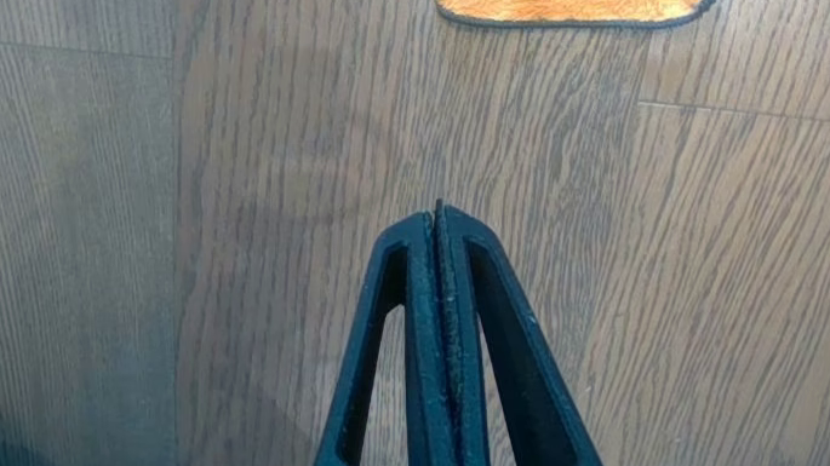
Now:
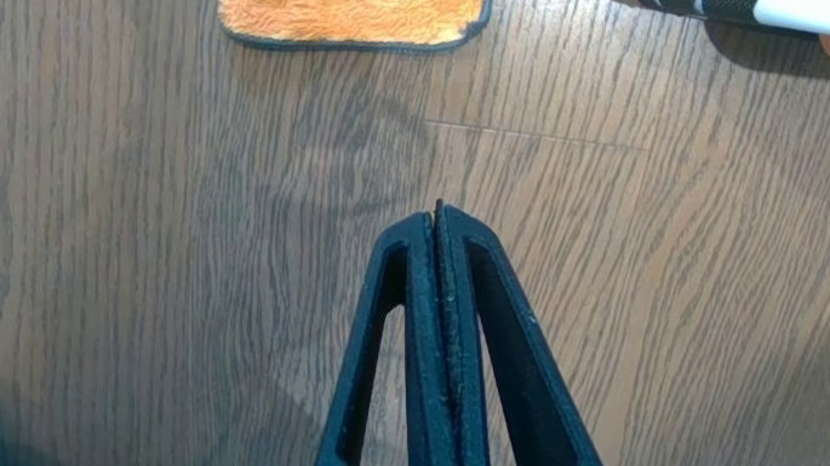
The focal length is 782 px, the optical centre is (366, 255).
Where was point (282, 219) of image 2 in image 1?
[485, 206]
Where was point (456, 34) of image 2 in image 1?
[684, 10]
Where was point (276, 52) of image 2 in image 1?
[491, 34]
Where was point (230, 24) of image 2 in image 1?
[451, 6]
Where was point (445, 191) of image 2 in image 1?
[654, 173]
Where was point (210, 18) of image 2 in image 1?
[424, 1]
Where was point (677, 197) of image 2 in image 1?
out of view
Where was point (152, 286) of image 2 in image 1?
[345, 278]
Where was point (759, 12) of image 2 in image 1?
out of view
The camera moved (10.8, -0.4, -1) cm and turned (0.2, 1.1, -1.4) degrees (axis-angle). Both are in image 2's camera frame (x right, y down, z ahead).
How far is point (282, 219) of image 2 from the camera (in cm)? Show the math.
In image 1: (485, 206)
Lens distortion: small
With the camera's turn undone = (485, 206) rotated by (-0.2, -1.1, 1.4) degrees = (471, 212)
Parallax in x = 471 − 282 = 189 px
Pixels from centre = 471 − 366 = 105 px
Depth = (focal length × move right − pixels from centre × move ahead) ÷ parallax = (782 × 10.8 − 105 × (-1)) ÷ 189 = (8445.6 − (-105)) ÷ 189 = 8550.6 ÷ 189 = 45.2 cm
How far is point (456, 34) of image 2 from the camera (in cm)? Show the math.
In image 1: (684, 10)
Lens distortion: small
With the camera's turn undone = (684, 10) rotated by (-0.2, -1.1, 1.4) degrees = (672, 22)
Parallax in x = 672 − 456 = 216 px
Pixels from centre = 672 − 366 = 306 px
Depth = (focal length × move right − pixels from centre × move ahead) ÷ parallax = (782 × 10.8 − 306 × (-1)) ÷ 216 = (8445.6 − (-306)) ÷ 216 = 8751.6 ÷ 216 = 40.5 cm
